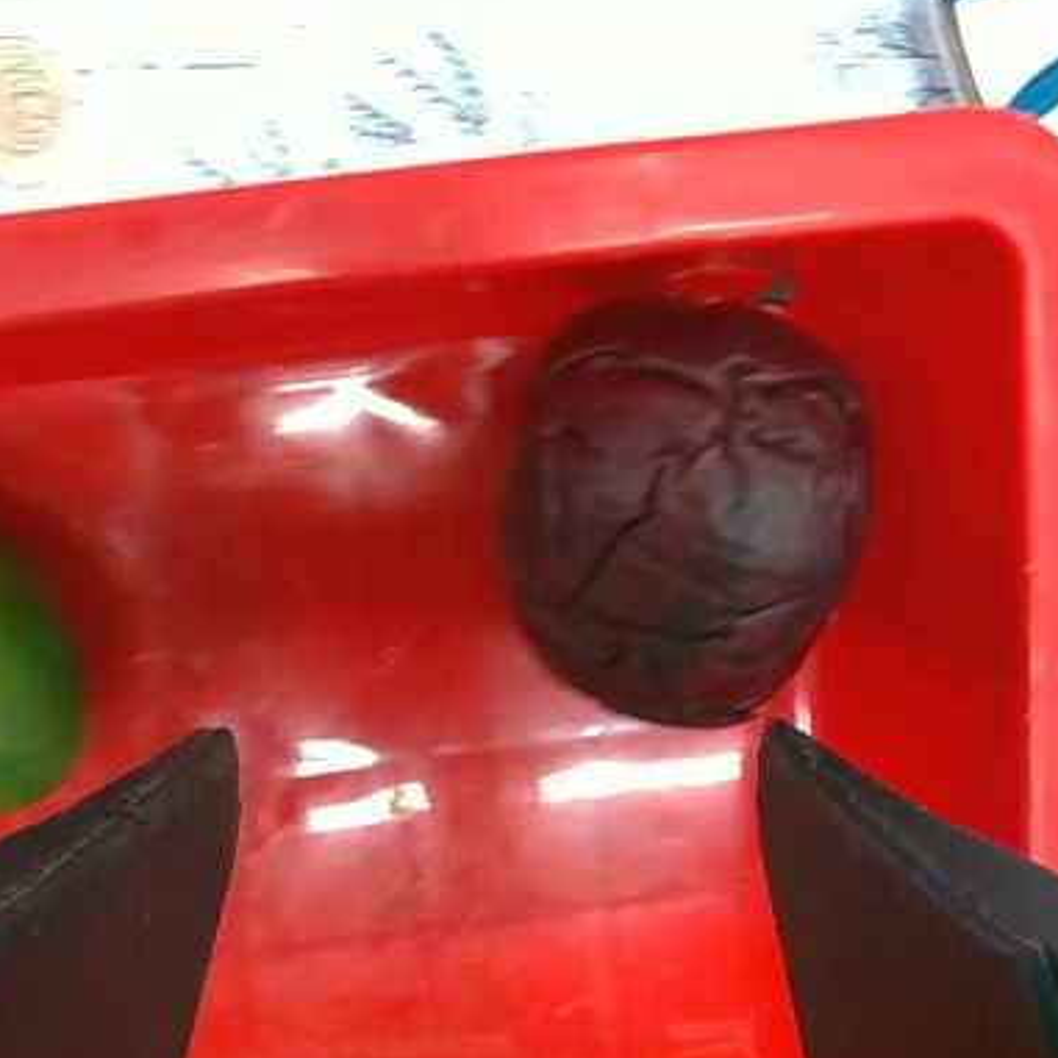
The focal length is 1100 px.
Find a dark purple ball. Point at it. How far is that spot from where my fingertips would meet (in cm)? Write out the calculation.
Where the fingertips would meet: pixel (496, 755), depth ≈ 14.9 cm
Dark purple ball: pixel (687, 498), depth ≈ 15.8 cm
Ahead = object depth - fingertip depth = 15.8 - 14.9 = 0.9 cm
Right of the fingertips ≈ 2.8 cm
Down from the fingertips ≈ -3.6 cm
Distance = √(ahead² + right² + down²) = √(0.9² + 2.8² + (-3.6)²) = 4.6 cm
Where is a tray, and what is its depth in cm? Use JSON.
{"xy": [495, 1034], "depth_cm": 24.1}
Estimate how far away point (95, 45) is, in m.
0.193
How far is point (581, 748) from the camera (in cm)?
22.7
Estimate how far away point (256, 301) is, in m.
0.138
